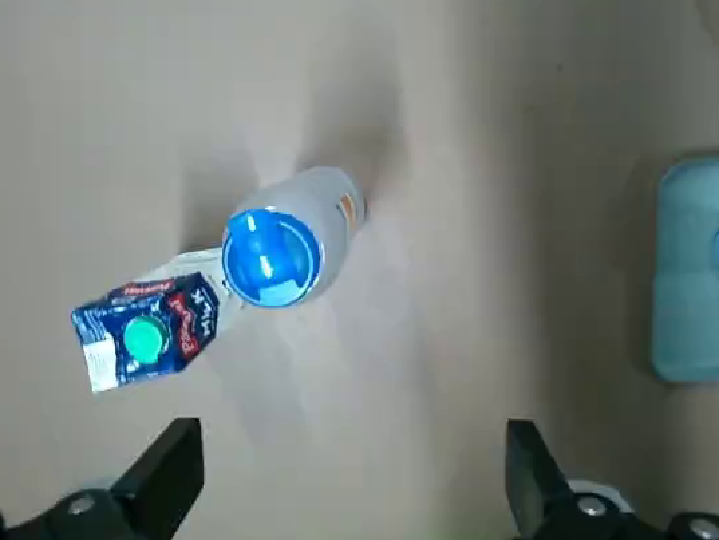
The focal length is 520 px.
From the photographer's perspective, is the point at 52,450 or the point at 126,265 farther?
the point at 52,450

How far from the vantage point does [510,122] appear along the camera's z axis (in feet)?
1.75

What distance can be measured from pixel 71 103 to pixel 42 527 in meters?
0.58

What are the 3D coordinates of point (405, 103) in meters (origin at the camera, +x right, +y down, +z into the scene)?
(0.048, -0.174, 0.538)

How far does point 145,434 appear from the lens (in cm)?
66.6

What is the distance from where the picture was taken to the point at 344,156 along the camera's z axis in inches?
21.95

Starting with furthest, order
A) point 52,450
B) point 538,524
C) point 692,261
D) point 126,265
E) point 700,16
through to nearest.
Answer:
point 52,450, point 126,265, point 692,261, point 700,16, point 538,524

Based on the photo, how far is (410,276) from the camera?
586mm

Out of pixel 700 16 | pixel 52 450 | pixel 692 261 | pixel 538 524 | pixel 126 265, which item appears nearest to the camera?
pixel 538 524

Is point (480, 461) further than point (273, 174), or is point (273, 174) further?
point (480, 461)

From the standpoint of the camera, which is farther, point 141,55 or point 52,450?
point 52,450

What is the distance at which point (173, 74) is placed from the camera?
550 millimetres

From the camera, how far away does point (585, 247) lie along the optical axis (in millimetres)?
562

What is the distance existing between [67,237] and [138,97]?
18.3 cm

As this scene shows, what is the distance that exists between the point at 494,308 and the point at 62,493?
606 mm

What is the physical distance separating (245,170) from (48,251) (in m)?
0.25

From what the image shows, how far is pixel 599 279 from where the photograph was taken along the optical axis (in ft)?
1.87

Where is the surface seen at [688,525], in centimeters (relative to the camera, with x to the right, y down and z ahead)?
(5.9, 4.6, 9.0)

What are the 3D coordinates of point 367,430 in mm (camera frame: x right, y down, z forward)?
(10, 197, 640)

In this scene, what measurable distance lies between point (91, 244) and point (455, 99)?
43.8cm

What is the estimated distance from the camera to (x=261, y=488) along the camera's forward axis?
0.67m

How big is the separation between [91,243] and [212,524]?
0.39 m

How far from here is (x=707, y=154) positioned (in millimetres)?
526
